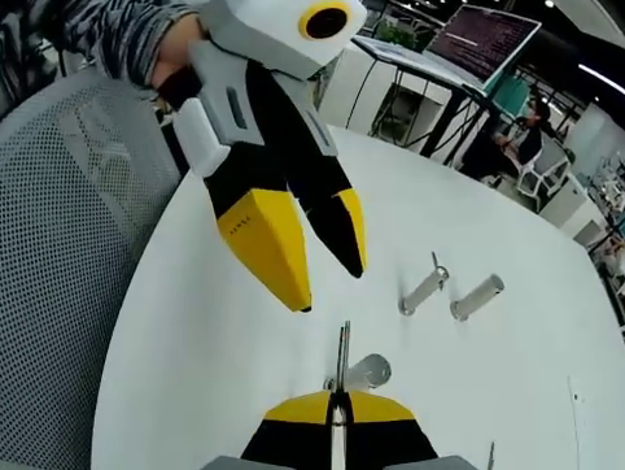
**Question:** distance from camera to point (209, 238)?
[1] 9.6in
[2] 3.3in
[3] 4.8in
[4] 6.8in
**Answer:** 1

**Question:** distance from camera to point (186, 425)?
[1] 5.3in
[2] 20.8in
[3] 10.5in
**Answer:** 1

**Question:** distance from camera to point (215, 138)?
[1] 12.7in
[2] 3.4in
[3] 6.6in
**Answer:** 2

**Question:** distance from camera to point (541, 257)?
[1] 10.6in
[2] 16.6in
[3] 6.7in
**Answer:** 2

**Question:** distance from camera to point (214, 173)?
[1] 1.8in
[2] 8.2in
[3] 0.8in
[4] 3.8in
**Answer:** 4

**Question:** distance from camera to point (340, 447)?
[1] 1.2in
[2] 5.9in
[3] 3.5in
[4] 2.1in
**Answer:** 2

